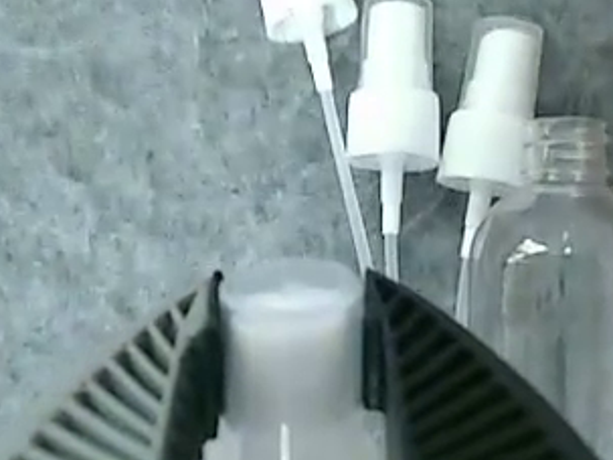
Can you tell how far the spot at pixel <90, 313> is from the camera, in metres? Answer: 0.237 metres.
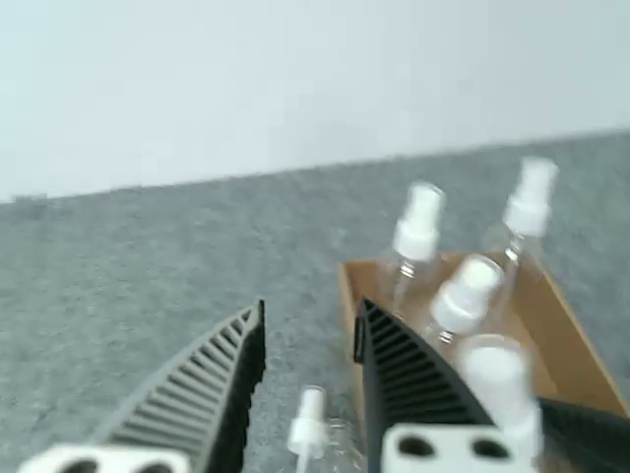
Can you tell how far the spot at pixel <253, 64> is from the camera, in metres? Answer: 0.450 metres.
